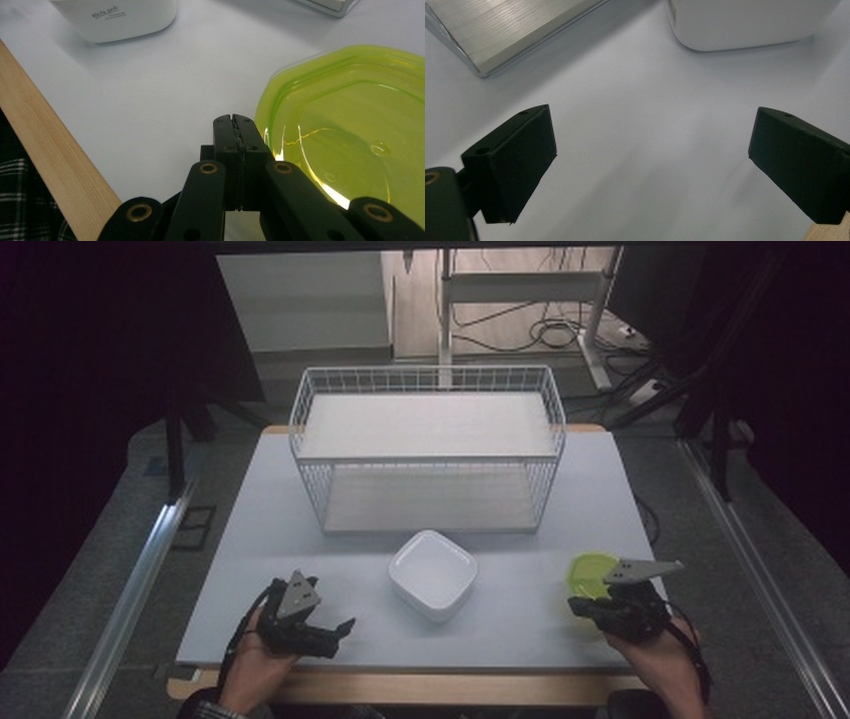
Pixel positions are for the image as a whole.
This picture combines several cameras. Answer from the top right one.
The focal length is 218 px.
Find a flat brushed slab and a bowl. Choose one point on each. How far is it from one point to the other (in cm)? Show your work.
Flat brushed slab: at (500, 30), depth ≈ 19.6 cm
Bowl: at (745, 25), depth ≈ 15.6 cm
Difference across the image ≈ 20.3 cm
Depth difference = 19.6 - 15.6 = 4.0 cm
Distance = sqrt(difference across the image^2 + depth difference^2) = sqrt(20.3^2 + 4.0^2) = 20.7 cm
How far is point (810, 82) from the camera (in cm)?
15.8
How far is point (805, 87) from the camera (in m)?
0.16
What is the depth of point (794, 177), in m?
0.07
